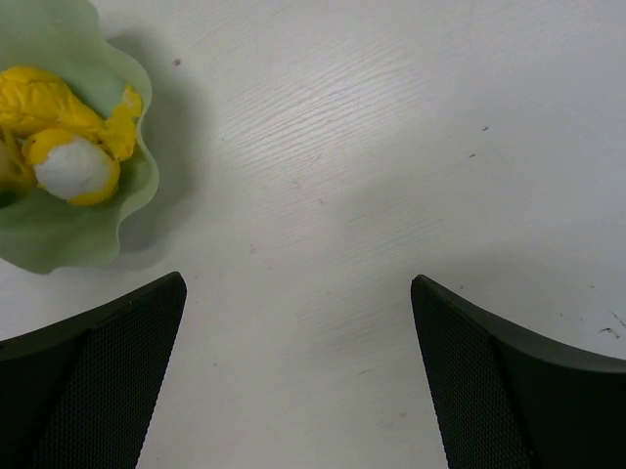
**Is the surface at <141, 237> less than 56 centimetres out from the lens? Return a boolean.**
true

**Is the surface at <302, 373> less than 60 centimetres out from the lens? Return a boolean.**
true

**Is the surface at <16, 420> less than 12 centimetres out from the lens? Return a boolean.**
true

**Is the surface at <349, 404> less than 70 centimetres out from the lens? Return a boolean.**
true

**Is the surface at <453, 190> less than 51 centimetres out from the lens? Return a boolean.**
true

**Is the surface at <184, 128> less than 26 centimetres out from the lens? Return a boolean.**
false

